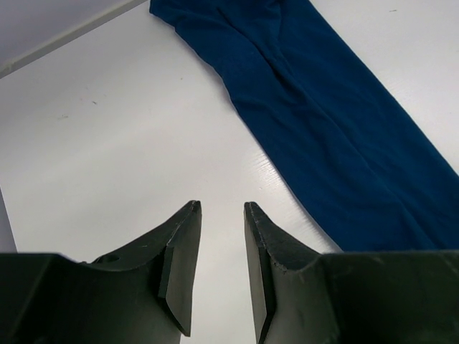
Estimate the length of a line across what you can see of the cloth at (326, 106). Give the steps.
True size ~ 18.2 cm
Opposite edges: (267, 155), (370, 71)
Apparent size = sqrt((370 - 267)**2 + (155 - 71)**2) = 133 px
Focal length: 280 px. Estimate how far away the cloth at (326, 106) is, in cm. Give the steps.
Distance from the camera = focal length * true size / apparent size = 280 * 18.2 / 133 = 38.3 cm
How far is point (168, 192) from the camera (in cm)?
38.3
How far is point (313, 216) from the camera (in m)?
0.343
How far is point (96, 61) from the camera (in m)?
0.457
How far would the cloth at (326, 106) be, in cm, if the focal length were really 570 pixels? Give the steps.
Distance from the camera = focal length * true size / apparent size = 570 * 18.2 / 133 = 78.0 cm
